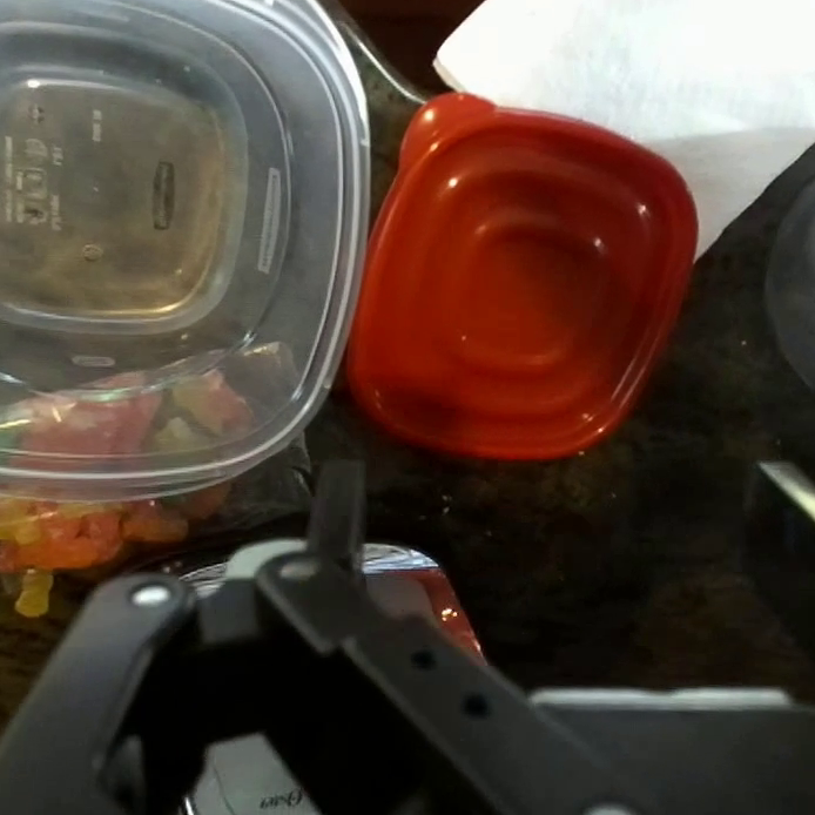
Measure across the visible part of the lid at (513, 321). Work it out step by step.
Real span ≈ 15.6 cm
Edges: (482, 455), (563, 118)
Span in pixels = √((563 − 482)² + (455 − 118)²) = 347 px
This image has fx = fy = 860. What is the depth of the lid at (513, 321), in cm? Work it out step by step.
Depth = focal length × real span / span in pixels = 860 × 15.6 / 347 = 38.7 cm
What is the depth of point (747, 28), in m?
0.374
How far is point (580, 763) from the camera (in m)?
0.076
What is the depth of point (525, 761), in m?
0.077
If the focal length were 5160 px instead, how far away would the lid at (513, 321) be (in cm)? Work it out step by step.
Depth = focal length × real span / span in pixels = 5160 × 15.6 / 347 = 232.0 cm
